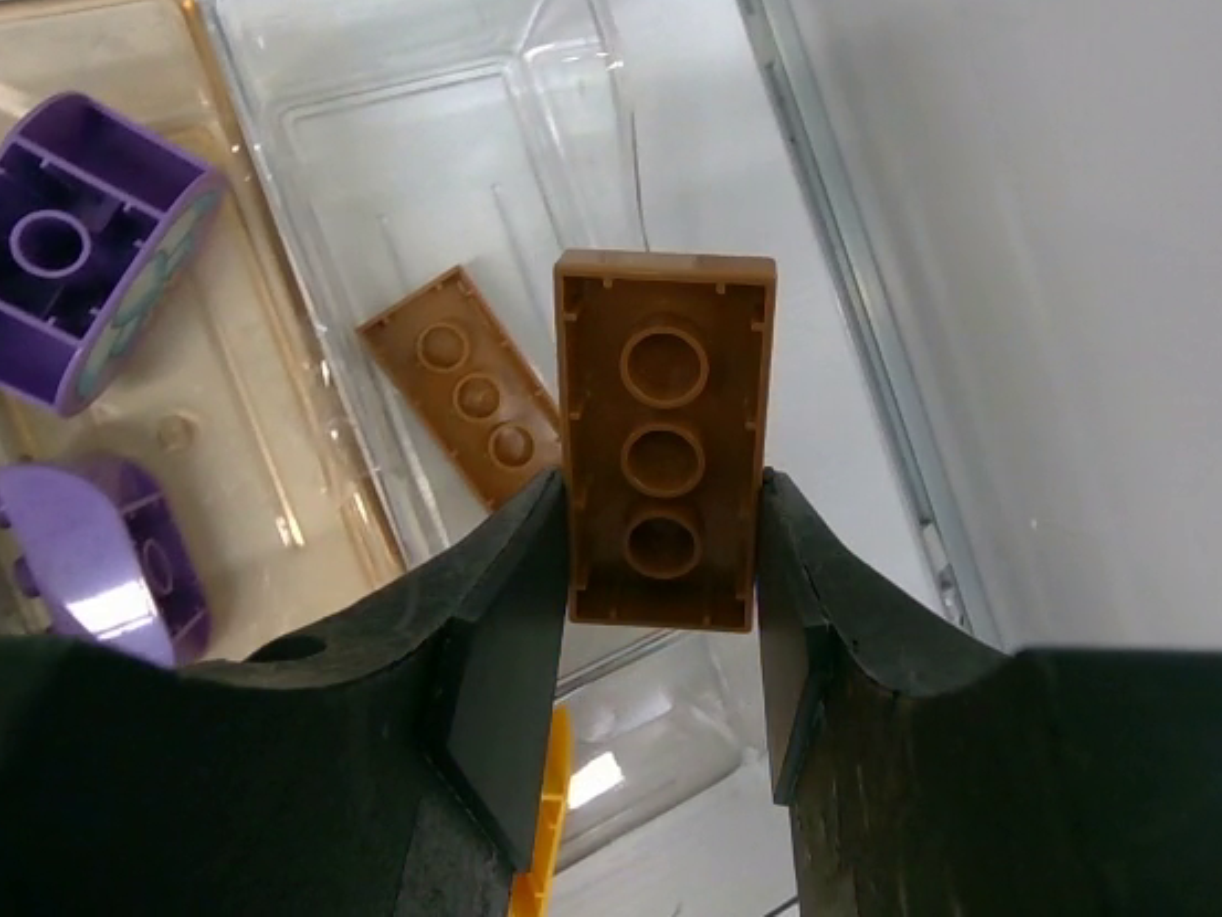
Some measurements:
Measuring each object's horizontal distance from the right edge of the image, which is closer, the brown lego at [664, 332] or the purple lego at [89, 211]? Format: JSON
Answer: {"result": "the brown lego"}
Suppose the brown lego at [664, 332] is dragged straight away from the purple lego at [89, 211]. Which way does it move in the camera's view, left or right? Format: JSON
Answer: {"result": "right"}
